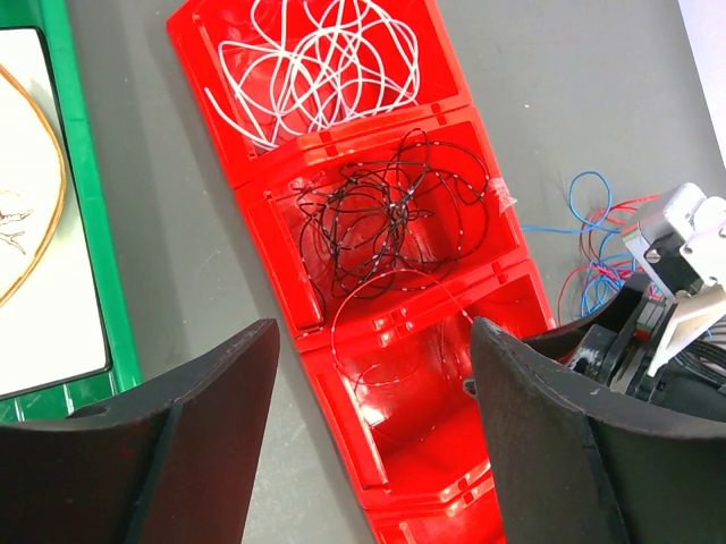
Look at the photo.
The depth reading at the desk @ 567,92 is 48.0 centimetres.
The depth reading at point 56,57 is 23.8 centimetres.
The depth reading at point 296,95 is 34.8 centimetres.
